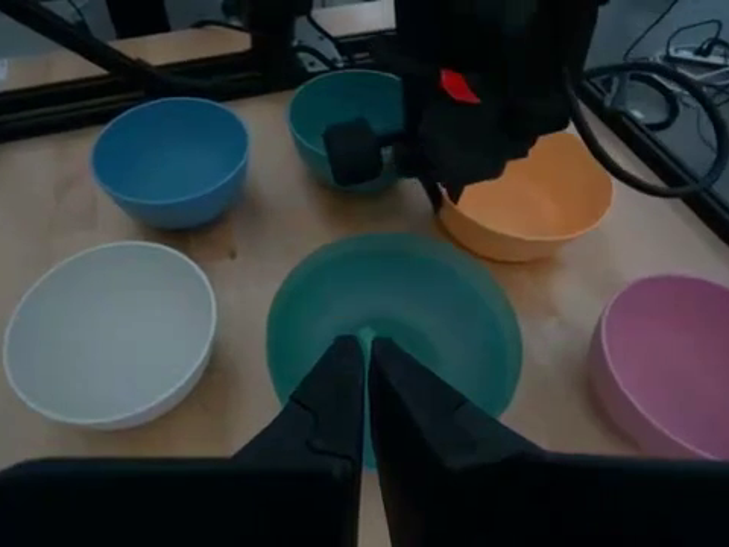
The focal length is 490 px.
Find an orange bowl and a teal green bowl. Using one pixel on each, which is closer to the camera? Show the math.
Orange bowl: pixel (530, 210), depth ≈ 51.4 cm
Teal green bowl: pixel (389, 286), depth ≈ 40.1 cm
Depths: 40.1 < 51.4
Closer: teal green bowl
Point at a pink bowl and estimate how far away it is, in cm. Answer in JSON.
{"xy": [693, 347], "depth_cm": 39.8}
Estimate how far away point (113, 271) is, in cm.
40.3
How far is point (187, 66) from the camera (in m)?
0.642
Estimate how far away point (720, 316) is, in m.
0.385
